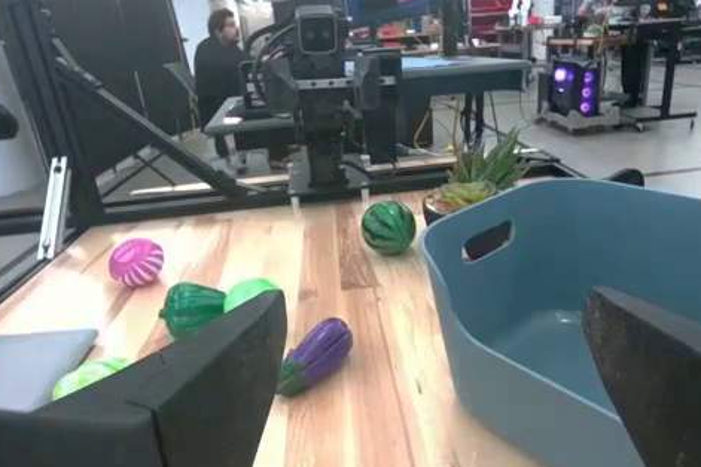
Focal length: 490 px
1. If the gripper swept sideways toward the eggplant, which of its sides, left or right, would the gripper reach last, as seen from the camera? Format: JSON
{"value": "left"}
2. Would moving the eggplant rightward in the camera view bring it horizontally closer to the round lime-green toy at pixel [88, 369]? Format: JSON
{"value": "no"}
